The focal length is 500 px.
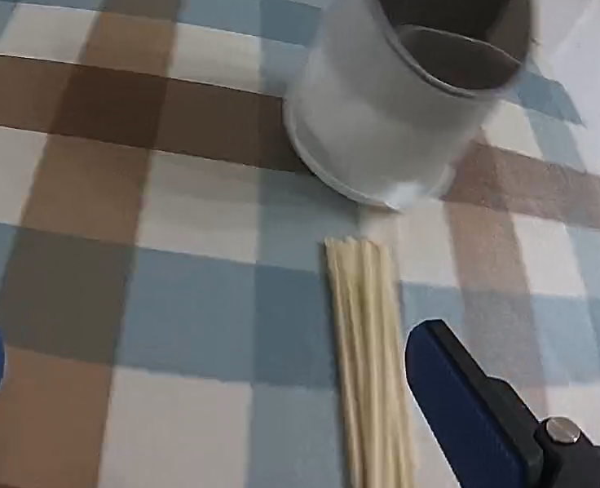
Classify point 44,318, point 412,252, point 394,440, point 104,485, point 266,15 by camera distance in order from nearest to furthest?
point 104,485 → point 44,318 → point 394,440 → point 412,252 → point 266,15

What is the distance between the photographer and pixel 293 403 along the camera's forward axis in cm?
23.0

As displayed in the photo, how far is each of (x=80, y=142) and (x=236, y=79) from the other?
0.117m

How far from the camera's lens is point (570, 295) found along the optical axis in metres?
0.326

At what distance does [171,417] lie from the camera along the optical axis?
20.9cm

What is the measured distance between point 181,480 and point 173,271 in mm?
102

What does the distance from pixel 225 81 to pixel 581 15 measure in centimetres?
197.3

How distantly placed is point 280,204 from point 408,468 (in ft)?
0.521

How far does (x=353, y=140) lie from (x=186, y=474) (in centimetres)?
18.1

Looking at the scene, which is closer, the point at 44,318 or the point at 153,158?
the point at 44,318

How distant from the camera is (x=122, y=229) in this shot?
24.4 cm

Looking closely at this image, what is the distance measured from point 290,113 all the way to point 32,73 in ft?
0.551

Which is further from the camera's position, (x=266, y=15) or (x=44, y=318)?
(x=266, y=15)

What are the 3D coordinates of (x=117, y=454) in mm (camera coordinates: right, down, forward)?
(-73, 92, 193)

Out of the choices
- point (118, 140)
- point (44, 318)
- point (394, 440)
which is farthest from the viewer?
point (118, 140)

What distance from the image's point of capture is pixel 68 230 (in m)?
0.234

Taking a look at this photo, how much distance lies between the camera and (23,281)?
21.3 cm

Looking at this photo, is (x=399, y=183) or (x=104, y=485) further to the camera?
(x=399, y=183)

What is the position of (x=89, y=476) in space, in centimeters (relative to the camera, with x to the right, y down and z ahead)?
(-8.3, 10.1, 18.3)

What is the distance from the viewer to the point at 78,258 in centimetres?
22.9

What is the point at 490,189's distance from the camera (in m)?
0.350

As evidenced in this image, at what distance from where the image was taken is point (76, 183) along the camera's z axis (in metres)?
0.248

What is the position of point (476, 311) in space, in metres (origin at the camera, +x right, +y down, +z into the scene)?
(0.108, 0.042, 0.291)
